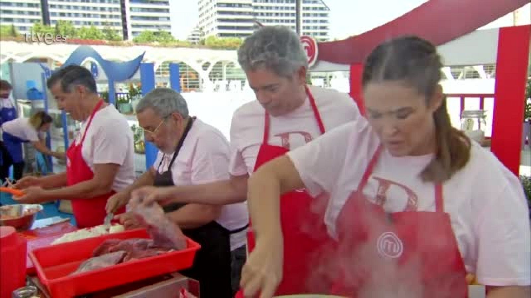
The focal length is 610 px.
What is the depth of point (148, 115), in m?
2.580
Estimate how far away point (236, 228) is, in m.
2.508
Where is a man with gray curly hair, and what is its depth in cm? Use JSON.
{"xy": [273, 139], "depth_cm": 221.8}
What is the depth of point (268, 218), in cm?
164.1
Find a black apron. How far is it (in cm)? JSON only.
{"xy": [208, 240], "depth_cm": 241.2}
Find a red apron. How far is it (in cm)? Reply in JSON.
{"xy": [298, 227], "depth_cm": 216.0}
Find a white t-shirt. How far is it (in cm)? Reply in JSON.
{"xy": [285, 126], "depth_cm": 221.7}
